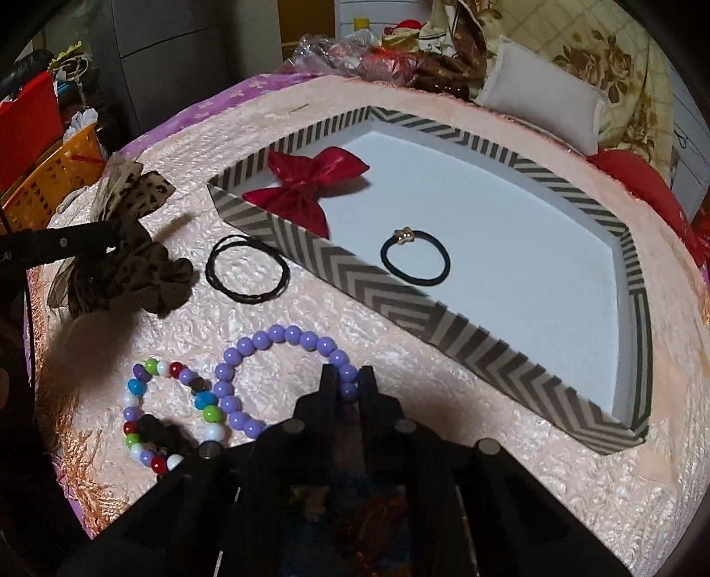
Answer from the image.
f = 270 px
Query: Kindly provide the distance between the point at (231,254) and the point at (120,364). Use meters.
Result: roughly 0.111m
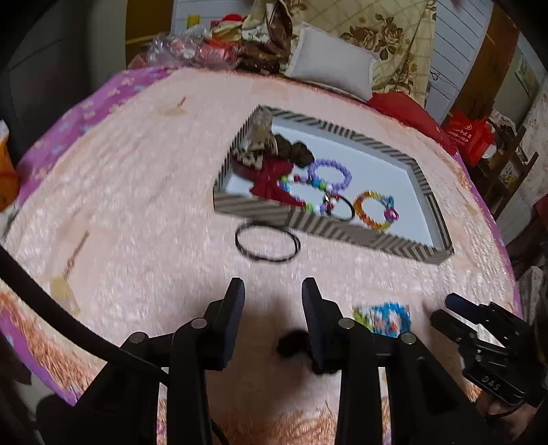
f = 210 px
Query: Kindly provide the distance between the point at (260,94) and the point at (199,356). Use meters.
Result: roughly 0.538m
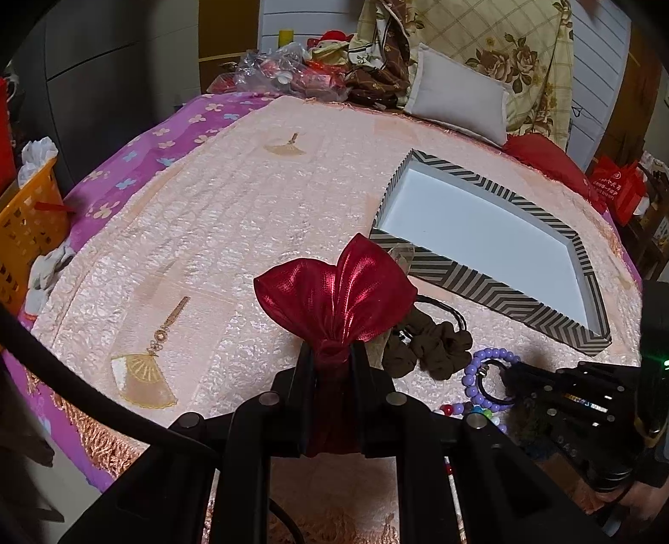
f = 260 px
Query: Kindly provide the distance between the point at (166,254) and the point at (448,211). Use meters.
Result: roughly 0.341m
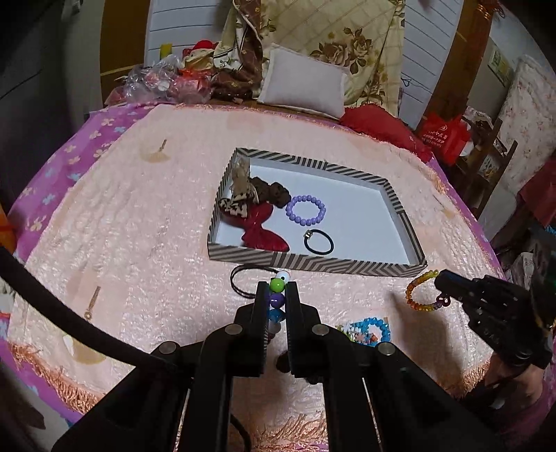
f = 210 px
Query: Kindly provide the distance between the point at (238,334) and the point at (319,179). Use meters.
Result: roughly 0.382m
